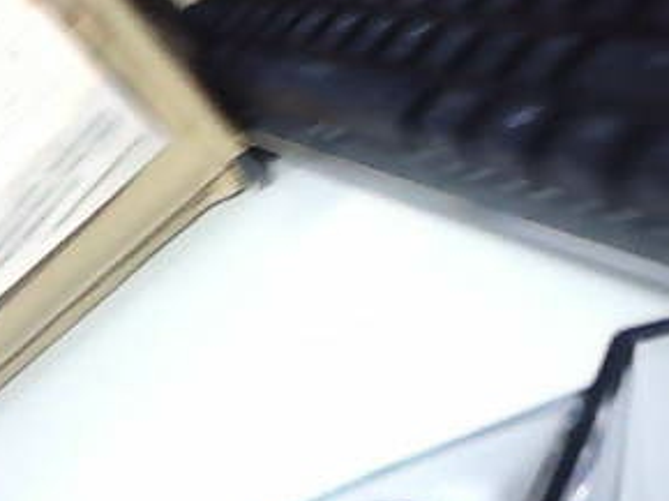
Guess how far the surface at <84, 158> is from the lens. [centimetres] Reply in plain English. The picture puts the surface at <84, 158> at a depth of 37 centimetres.
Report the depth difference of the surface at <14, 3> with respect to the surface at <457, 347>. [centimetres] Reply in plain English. Compared with the surface at <457, 347>, the surface at <14, 3> is farther from the lens by 8 centimetres.
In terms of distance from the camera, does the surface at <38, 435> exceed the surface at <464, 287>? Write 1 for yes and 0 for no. 1
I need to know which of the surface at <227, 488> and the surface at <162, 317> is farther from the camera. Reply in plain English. Of the surface at <227, 488> and the surface at <162, 317>, the camera is farther from the surface at <162, 317>.
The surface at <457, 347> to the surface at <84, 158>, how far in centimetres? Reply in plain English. The Euclidean distance from the surface at <457, 347> to the surface at <84, 158> measures 16 centimetres.
